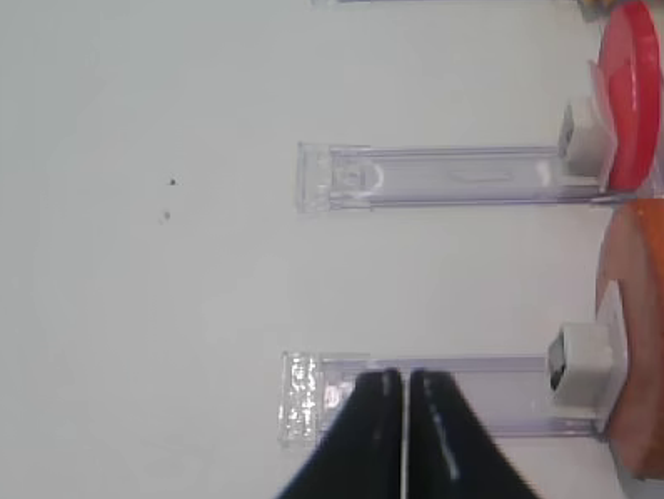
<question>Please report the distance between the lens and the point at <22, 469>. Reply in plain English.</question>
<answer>In camera coordinates, the point at <22, 469> has a depth of 31.5 cm.</answer>
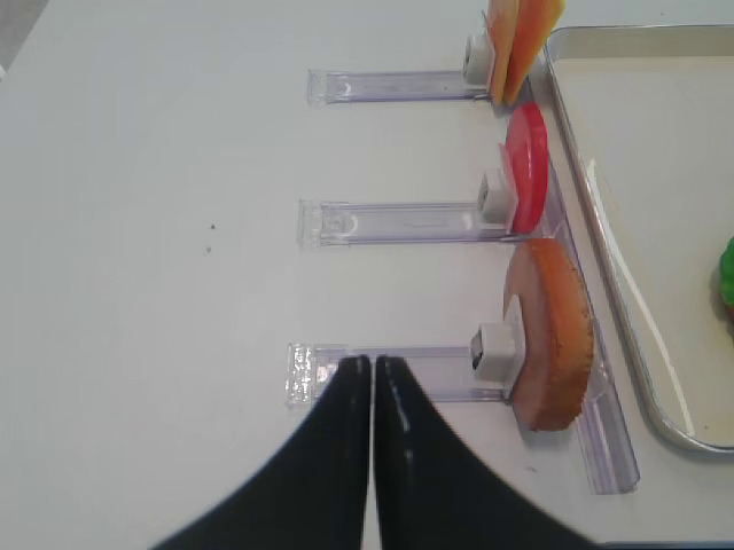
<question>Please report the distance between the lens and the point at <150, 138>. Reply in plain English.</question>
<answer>In camera coordinates, the point at <150, 138> has a depth of 42.4 cm.</answer>
